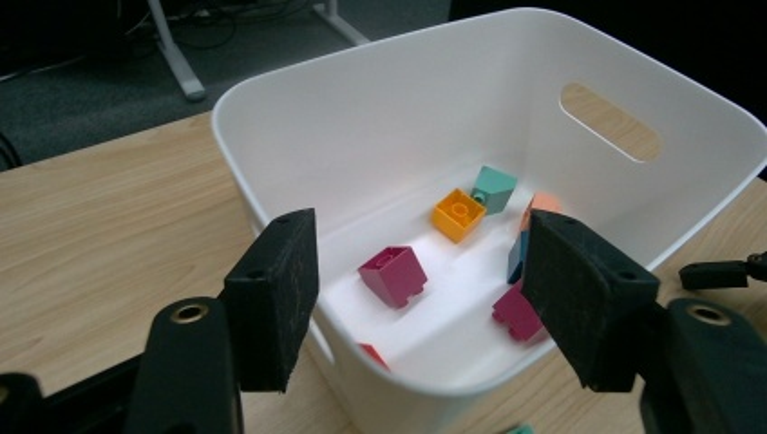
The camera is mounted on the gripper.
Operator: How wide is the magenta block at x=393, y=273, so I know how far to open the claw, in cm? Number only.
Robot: 3.7
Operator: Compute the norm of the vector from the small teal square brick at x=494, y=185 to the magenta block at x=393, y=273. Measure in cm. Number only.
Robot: 12.2
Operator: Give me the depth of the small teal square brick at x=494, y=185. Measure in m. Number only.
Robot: 0.325
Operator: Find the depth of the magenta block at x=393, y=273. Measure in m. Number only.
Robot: 0.265
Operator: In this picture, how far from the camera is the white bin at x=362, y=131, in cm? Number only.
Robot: 27.0
